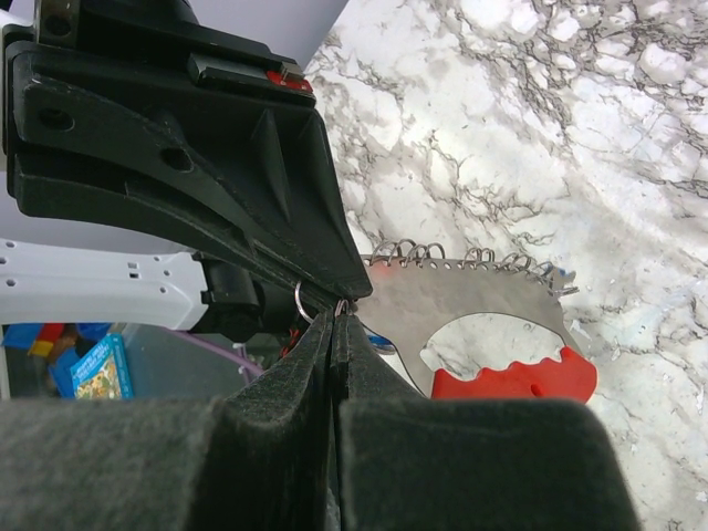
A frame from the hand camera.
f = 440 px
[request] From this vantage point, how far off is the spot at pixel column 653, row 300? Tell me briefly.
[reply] The z-distance from the camera to the spot at pixel column 653, row 300 is 12.5 inches.
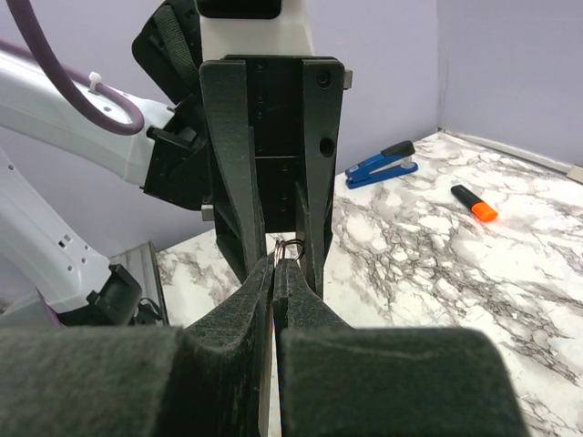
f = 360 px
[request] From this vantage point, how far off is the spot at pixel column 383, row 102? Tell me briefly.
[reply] The z-distance from the camera to the spot at pixel column 383, row 102 is 31.9 inches.
